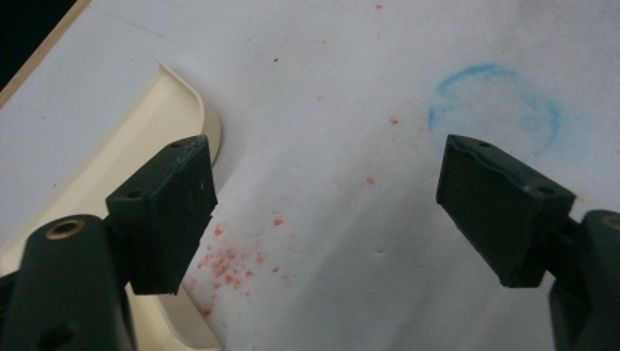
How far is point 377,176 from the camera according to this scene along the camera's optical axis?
0.444 feet

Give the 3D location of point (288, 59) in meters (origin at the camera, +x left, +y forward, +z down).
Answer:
(0.012, 0.182, -0.067)

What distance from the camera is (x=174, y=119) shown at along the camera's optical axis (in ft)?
0.651

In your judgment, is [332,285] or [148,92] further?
[148,92]

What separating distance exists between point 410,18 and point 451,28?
2.2 cm

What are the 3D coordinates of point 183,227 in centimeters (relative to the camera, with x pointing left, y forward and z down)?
(3.4, 8.5, 1.4)

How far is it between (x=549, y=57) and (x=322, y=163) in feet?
0.332

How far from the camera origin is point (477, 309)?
10.5 cm

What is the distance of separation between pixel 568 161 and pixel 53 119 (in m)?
0.345

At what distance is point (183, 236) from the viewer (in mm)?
85

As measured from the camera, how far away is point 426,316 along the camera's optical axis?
0.360 feet

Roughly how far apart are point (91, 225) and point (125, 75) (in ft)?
0.720

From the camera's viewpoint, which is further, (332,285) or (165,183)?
(332,285)

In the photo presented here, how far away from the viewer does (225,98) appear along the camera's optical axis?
0.624ft

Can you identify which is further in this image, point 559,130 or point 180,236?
point 559,130

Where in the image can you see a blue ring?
(496,110)

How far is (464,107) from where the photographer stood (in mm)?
132

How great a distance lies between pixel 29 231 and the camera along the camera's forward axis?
212mm
